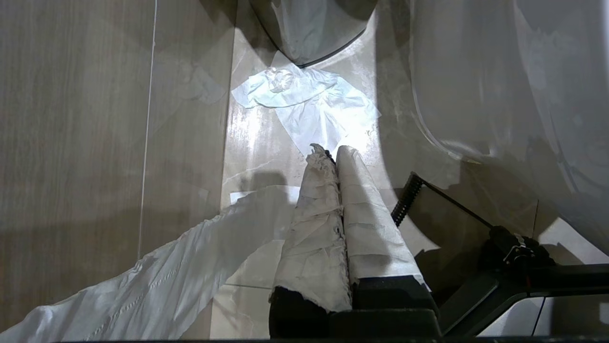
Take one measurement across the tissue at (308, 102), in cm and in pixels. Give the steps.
Physical size ≈ 12.9 cm
Edges: (286, 131), (332, 73)
Size in pixels = √((332 - 286)² + (131 - 73)²) = 74 px
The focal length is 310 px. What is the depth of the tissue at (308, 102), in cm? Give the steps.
Depth = focal length × physical size / size in pixels = 310 × 12.9 / 74 = 54.0 cm
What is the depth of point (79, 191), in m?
0.217
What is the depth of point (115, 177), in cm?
25.6
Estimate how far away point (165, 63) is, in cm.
31.5
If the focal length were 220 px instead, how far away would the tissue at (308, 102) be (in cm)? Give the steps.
Depth = focal length × physical size / size in pixels = 220 × 12.9 / 74 = 38.4 cm
